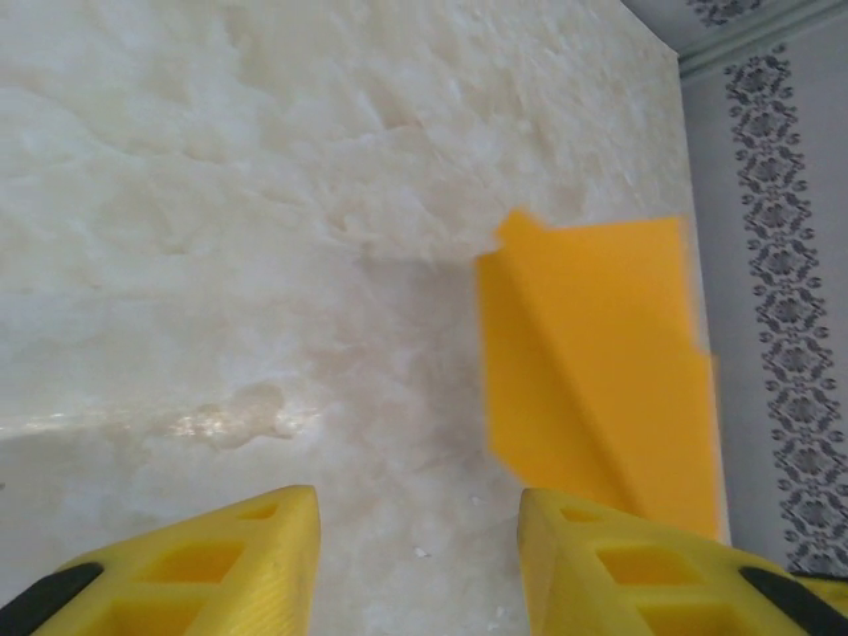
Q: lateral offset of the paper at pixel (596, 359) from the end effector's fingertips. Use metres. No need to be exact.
0.08 m to the right, roughly.
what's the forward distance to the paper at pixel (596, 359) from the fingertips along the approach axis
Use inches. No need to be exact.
Around 5 in forward.
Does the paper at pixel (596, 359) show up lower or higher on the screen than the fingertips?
The paper at pixel (596, 359) is higher in the image.
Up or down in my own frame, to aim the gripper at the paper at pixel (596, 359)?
It's down in the gripper's frame.
